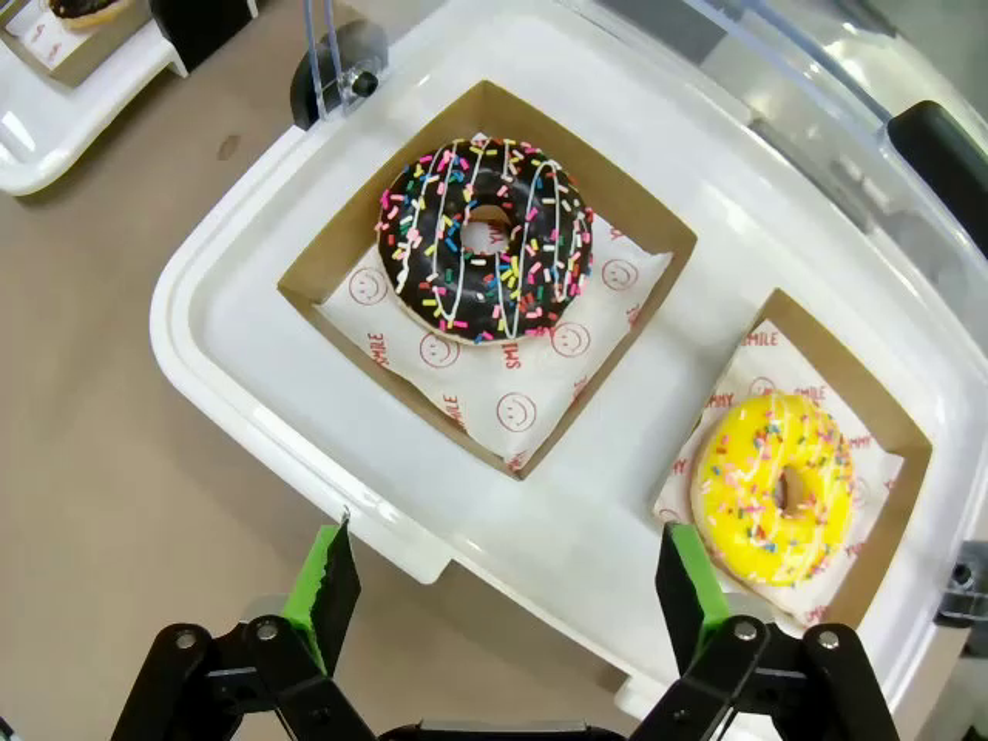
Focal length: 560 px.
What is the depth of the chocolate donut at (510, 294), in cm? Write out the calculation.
Actual span ≈ 9.0 cm
Edges: (377, 241), (590, 241)
Span in pixels = 590 - 377 = 213 px
Distance from the camera = focal length × actual span / span in pixels = 560 × 9.0 / 213 = 23.7 cm
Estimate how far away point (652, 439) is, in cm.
25.2
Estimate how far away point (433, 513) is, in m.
0.232
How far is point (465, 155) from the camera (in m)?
0.225
